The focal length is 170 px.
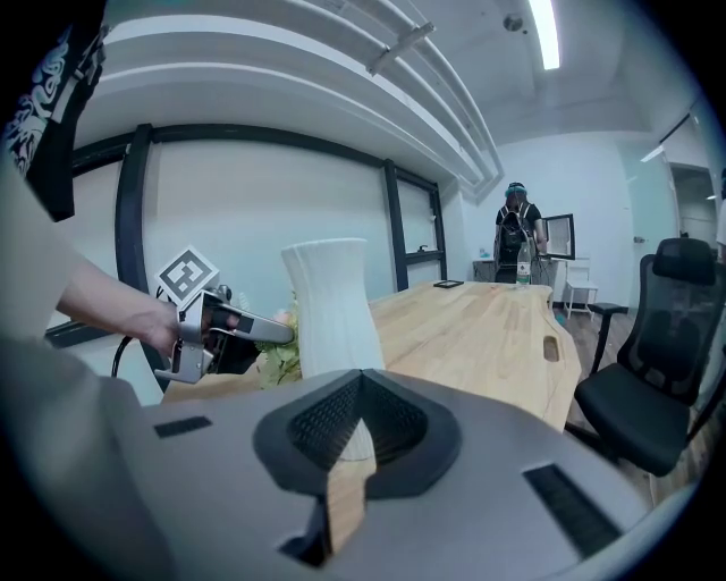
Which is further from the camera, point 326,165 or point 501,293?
point 326,165

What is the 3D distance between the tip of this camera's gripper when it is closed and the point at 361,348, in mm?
29

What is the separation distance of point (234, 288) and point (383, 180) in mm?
1435

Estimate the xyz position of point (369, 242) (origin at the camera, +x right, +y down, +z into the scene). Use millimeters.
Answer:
(39, -347, 1325)

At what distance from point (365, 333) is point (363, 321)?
10mm

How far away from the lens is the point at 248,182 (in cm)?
74.7

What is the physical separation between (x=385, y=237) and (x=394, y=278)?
37.5cm

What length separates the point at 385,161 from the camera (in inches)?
50.77

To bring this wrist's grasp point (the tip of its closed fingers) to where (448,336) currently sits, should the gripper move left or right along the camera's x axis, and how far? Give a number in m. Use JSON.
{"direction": "right", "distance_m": 0.227}

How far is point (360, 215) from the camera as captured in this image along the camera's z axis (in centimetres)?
125.4

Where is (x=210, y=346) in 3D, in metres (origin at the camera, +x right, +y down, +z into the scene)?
(-0.208, 0.082, 0.177)

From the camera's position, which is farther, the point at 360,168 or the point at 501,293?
the point at 360,168

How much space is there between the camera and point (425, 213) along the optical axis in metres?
1.88

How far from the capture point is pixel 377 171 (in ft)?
4.39

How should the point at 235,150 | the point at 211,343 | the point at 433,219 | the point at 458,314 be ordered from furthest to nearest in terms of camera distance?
the point at 433,219 > the point at 235,150 > the point at 458,314 > the point at 211,343

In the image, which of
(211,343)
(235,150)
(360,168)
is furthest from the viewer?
(360,168)

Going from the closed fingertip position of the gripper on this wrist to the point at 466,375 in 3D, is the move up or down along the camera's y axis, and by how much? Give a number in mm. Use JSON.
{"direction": "down", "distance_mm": 110}

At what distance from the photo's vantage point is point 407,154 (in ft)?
3.98

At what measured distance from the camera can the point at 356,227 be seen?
1241 mm

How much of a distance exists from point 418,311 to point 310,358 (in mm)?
548

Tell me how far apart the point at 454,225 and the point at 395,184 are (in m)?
0.98

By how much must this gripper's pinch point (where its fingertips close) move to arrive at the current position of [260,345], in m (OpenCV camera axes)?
(-0.141, 0.032, 0.107)

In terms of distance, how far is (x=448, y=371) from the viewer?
28.4cm

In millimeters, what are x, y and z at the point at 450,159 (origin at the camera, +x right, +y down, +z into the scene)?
(1035, -1515, 1634)

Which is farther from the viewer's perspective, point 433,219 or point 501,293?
point 433,219

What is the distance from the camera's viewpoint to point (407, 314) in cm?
60.6

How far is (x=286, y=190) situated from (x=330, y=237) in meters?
0.41
